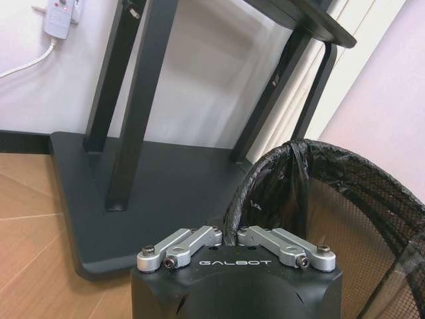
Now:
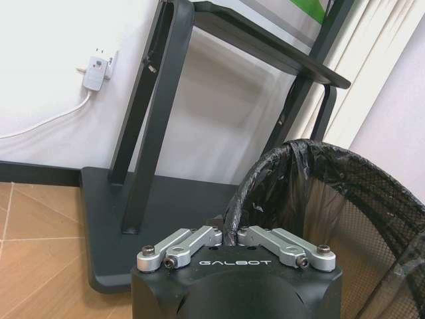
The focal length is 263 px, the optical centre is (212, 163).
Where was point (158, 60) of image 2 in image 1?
[141, 3]
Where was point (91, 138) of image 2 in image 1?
[60, 98]
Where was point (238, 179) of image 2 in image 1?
[223, 142]
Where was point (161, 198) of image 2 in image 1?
[145, 166]
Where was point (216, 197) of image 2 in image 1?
[203, 163]
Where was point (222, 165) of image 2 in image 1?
[208, 128]
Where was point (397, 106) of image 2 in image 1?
[389, 67]
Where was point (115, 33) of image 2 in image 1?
out of view
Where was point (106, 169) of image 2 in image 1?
[81, 134]
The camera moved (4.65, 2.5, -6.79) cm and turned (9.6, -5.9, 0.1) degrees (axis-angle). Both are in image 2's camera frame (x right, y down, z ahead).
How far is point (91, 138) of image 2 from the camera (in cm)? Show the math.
Match in image 1: (60, 98)
Lens distortion: small
With the camera's turn undone = (60, 98) rotated by (-9.6, 5.9, -0.1) degrees = (97, 146)
Shift in y = 146 - 138 = 8 px, too small to triangulate
Depth ≈ 78.1 cm
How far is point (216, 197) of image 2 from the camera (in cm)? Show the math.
Match in image 1: (203, 163)
Lens distortion: small
With the camera's turn undone = (203, 163) rotated by (-9.6, 5.9, -0.1) degrees = (230, 208)
Shift in x = 230 - 216 = 14 px
Pixels from centre = 230 - 212 = 18 px
Depth = (focal length × move right - pixels from centre × move ahead) / shift = (263 × 4.65 - 18 × (-6.79)) / 14 = (1222.95 - (-122.22)) / 14 = 1345.17 / 14 = 96.1 cm
